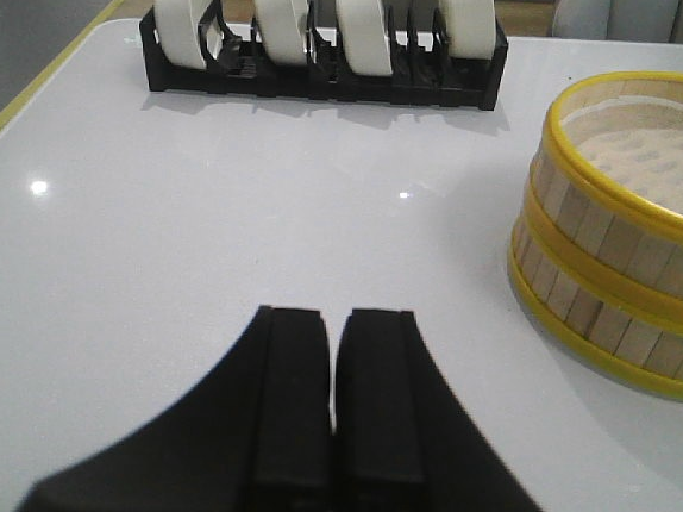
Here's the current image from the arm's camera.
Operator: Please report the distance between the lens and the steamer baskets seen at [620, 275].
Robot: Around 14.1 inches.
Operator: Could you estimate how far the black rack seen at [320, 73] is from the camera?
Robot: Around 25.7 inches.
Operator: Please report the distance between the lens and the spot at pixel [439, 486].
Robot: Around 2.9 inches.
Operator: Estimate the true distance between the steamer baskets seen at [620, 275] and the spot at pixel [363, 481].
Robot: Around 12.9 inches.
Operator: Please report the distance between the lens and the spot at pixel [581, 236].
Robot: Around 14.6 inches.
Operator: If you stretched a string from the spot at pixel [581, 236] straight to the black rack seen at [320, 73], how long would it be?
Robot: Around 15.1 inches.
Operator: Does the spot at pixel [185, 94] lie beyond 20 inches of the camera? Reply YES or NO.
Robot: YES.
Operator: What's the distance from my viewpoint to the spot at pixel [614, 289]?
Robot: Around 14.4 inches.
